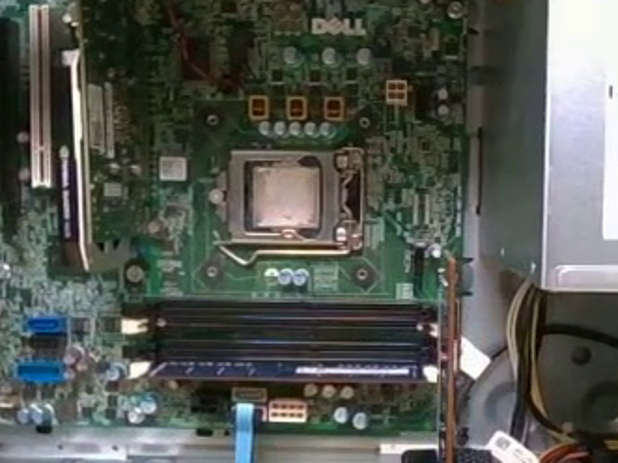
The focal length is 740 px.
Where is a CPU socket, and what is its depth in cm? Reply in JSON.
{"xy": [292, 196], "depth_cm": 36.4}
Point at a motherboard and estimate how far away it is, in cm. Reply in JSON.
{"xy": [221, 159], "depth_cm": 36.9}
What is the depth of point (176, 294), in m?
0.37
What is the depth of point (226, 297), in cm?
37.3
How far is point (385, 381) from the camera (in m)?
0.35
